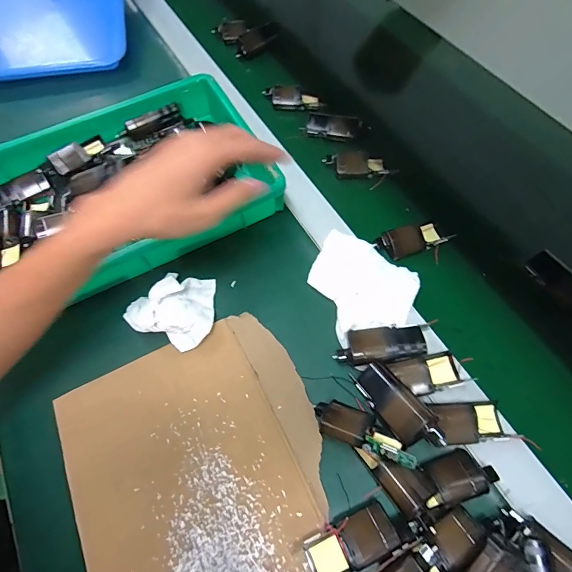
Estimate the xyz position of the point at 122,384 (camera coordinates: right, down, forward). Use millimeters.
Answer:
(-172, 104, 392)

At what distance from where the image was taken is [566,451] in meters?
0.400

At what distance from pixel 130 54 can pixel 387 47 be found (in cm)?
93.0

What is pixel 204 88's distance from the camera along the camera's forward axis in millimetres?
529

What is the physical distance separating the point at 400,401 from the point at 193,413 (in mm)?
202

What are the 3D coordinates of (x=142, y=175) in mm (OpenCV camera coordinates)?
(-109, -84, 284)

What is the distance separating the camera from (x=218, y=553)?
0.321 metres

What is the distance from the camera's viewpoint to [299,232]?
467mm

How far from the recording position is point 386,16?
3.876 ft

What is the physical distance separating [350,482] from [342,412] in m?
0.064

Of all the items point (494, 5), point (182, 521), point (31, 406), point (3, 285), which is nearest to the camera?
point (494, 5)

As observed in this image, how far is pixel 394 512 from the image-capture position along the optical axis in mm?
338

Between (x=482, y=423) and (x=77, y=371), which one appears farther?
(x=77, y=371)

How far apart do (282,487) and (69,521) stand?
0.196 m

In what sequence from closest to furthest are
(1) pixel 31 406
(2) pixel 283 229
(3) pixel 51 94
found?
(1) pixel 31 406, (2) pixel 283 229, (3) pixel 51 94

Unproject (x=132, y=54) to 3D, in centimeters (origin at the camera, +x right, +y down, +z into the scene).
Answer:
(-27.2, -41.0, 66.3)

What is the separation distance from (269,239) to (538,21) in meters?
0.317

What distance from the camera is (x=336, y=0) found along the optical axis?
63.74 inches

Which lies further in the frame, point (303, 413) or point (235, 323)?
point (235, 323)

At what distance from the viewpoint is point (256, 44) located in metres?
0.651

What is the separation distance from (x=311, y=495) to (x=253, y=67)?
2.212 ft

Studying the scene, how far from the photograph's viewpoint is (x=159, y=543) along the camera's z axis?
32.5cm

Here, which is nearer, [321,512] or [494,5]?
[494,5]
